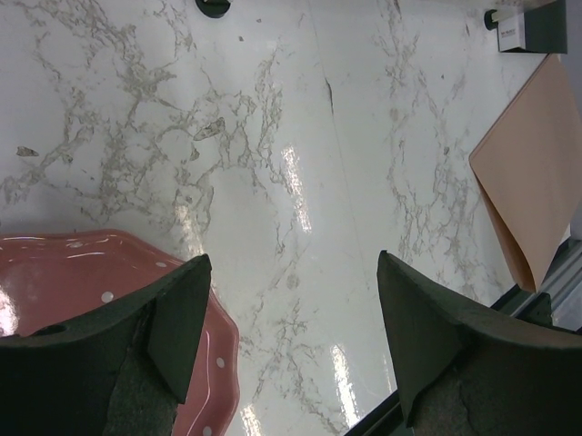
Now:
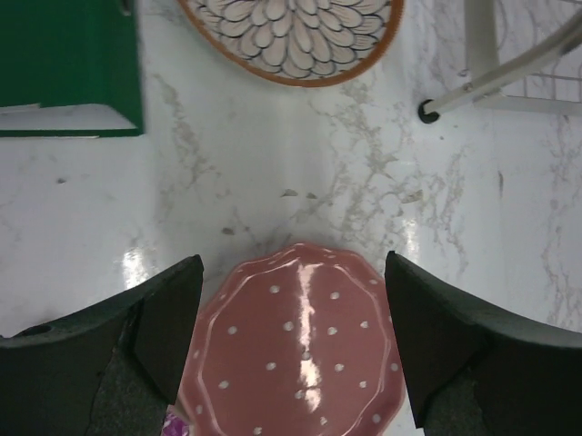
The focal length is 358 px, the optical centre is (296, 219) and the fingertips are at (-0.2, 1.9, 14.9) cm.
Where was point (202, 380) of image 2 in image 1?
out of view
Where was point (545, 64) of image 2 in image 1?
out of view
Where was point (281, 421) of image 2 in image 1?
out of view
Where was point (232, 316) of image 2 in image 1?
out of view
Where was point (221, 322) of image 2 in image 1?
out of view
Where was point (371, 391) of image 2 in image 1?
[201, 399]
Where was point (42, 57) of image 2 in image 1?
out of view
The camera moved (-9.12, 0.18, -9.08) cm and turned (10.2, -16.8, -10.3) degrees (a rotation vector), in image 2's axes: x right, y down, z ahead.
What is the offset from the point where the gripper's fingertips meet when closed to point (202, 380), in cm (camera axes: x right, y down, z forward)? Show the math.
Same point in image 1: out of view, so can't triangulate
Depth by eye ≈ 27.2 cm
Right of the camera ≈ -7.2 cm
Down from the camera ≈ 12.4 cm
From the fingertips = (right, down, depth) - fingertips = (-7.2, 12.4, 27.2) - (-0.2, 1.9, 14.9) = (-7.0, 10.5, 12.3) cm
Is that point where the fingertips would close? no
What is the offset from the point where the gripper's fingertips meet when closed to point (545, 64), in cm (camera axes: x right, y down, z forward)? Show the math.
Same point in image 1: out of view, so can't triangulate
Depth by eye ≈ 24.5 cm
Right of the camera ≈ 17.3 cm
Down from the camera ≈ -10.7 cm
From the fingertips = (right, down, depth) - fingertips = (17.3, -10.7, 24.5) - (-0.2, 1.9, 14.9) = (17.5, -12.6, 9.6) cm
Is that point where the fingertips would close? no
